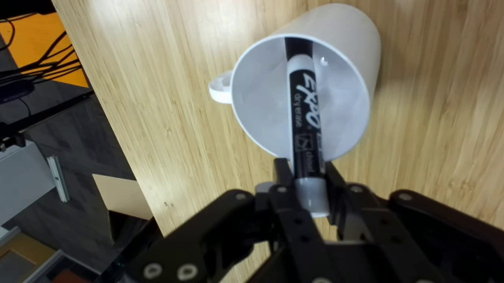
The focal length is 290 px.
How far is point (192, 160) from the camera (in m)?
0.340
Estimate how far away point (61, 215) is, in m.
2.790
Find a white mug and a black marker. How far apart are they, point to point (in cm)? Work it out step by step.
White mug: pixel (335, 24), depth ≈ 14.6 cm
Black marker: pixel (307, 159), depth ≈ 14.9 cm
Gap in the image plane ≈ 7.0 cm
Depth gap = 14.9 - 14.6 = 0.3 cm
Total distance = √(gap in the image plane² + depth gap²) = √(7.0² + 0.3²) = 7.0 cm
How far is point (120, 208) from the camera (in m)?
1.427
